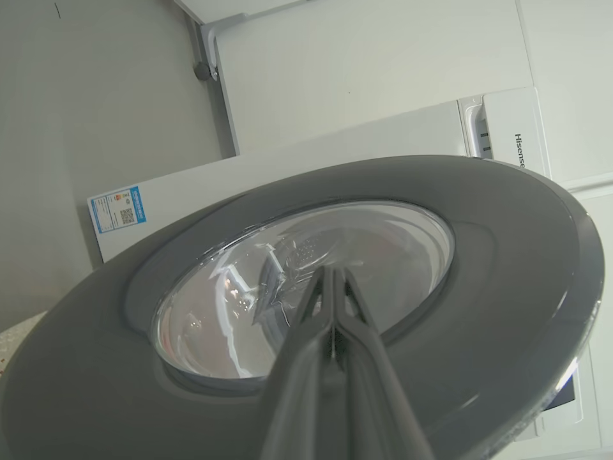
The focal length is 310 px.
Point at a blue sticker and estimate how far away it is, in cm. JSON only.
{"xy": [117, 208], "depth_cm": 55.2}
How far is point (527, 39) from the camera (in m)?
0.932
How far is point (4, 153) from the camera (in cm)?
39.5
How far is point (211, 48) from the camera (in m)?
1.047
